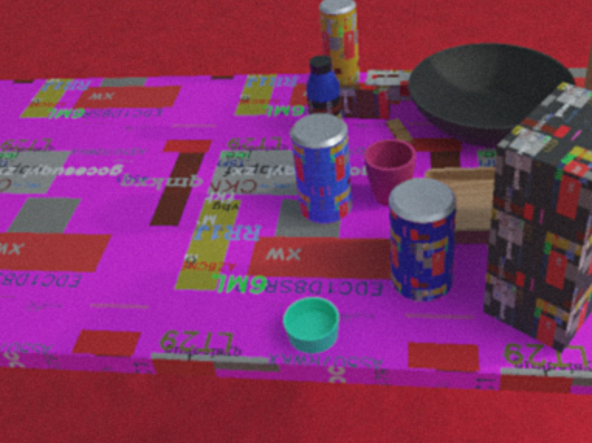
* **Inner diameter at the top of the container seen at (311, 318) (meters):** 0.05
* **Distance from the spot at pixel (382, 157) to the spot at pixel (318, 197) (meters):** 0.11
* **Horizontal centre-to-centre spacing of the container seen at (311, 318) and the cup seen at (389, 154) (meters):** 0.23
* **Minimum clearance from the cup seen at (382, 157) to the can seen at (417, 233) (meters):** 0.08
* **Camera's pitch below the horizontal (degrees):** 42
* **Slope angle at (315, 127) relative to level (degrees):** 0
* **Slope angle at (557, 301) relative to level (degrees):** 90
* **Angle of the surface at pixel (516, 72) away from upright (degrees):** 38
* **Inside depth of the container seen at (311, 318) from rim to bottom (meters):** 0.02
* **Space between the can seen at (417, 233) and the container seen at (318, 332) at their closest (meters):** 0.07
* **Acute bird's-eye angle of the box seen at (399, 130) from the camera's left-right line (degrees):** 76
